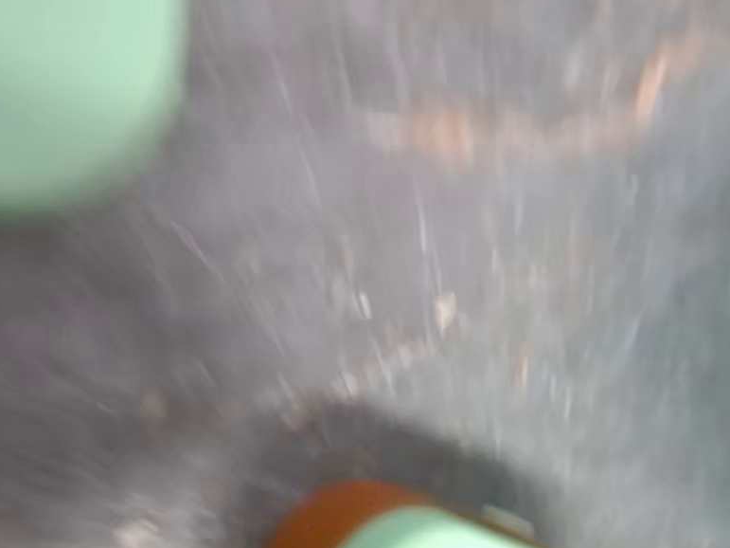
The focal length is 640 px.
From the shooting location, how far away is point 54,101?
0.08 metres

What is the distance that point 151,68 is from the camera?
3.67 inches

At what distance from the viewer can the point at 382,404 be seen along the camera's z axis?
0.16 m

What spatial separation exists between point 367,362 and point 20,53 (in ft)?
0.33

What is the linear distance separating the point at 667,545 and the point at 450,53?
157 mm

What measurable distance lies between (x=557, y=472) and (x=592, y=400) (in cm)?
2.2

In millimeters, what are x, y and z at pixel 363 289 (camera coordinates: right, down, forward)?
(-2, 4, 153)

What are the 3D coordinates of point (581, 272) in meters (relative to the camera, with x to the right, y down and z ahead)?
(0.055, 0.001, 0.200)

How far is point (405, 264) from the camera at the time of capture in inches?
6.34

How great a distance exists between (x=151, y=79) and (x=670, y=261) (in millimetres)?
178

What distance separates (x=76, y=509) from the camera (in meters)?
0.11

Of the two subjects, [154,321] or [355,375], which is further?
[355,375]

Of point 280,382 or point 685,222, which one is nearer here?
point 280,382

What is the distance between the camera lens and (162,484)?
0.396 feet

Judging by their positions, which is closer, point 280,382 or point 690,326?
point 280,382

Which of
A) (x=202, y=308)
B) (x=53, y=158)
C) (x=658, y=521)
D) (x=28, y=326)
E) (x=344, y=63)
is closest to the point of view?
(x=53, y=158)

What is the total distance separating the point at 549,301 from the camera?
7.55 inches

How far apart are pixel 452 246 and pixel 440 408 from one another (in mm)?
37

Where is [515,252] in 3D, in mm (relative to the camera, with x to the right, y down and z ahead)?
(36, -4, 184)

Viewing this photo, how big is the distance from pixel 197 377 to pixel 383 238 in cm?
5.5

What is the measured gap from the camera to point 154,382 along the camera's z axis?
120 mm

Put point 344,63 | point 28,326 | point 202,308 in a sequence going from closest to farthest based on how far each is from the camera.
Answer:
point 28,326 → point 202,308 → point 344,63

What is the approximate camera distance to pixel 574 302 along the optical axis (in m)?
0.20
